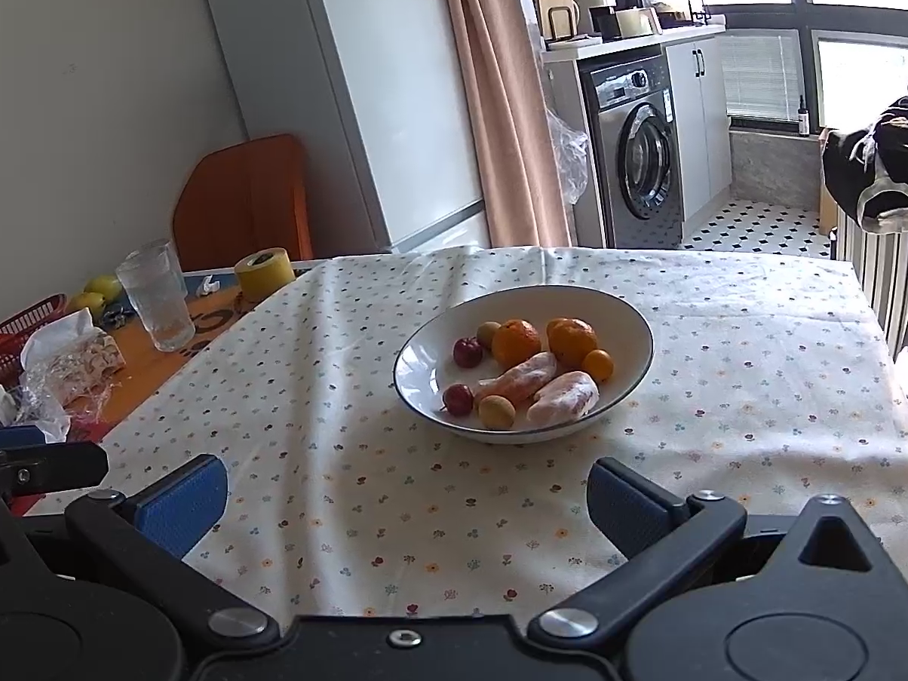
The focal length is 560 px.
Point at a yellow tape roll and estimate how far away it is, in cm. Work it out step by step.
Pixel: (264, 274)
Opposite edges: (239, 285), (291, 263)
Size in pixels = sqrt((291 - 239)^2 + (285 - 263)^2) = 56 px
Physical size ≈ 8.1 cm
Depth = focal length * physical size / size in pixels = 560 * 8.1 / 56 = 81.0 cm
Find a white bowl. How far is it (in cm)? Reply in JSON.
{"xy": [426, 356], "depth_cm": 48.8}
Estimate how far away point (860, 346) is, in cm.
36.2
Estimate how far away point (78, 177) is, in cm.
127.5
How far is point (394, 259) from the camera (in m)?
0.784
